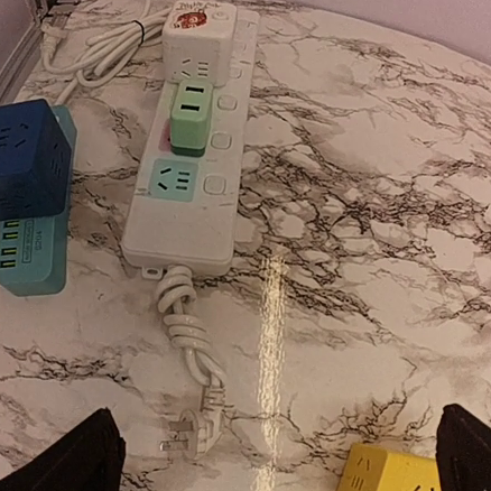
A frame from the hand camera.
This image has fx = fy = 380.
**To approach the yellow cube adapter located at (378,473) from its side facing away from the gripper, should you come in from the left or right, in the camera's view?**
right

**Scanning the photo from the right edge inward, does the yellow cube adapter located at (378,473) show up later than the green adapter located at (192,103)?**
no

**From the camera's view, which side of the gripper, right or left, is the same side the white power strip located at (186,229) is on?**
left

**A scanner reads this picture one horizontal line at a time, beginning with the bottom line. Which of the yellow cube adapter located at (378,473) or the white power strip does it reach first?**
the yellow cube adapter

